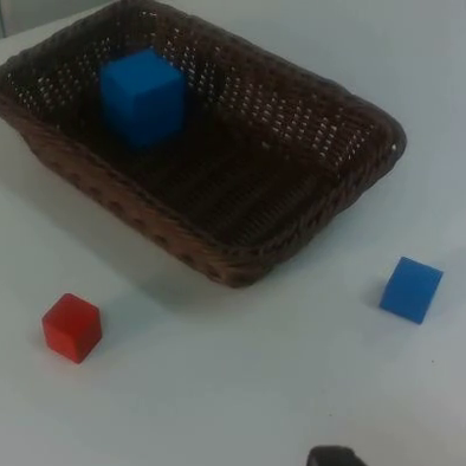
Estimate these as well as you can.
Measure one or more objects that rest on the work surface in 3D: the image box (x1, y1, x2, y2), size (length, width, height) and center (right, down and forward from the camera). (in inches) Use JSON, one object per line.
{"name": "red cube", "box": [43, 293, 102, 363], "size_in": [1.2, 1.2, 1.2], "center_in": [-4.1, 2.6, 18.2]}

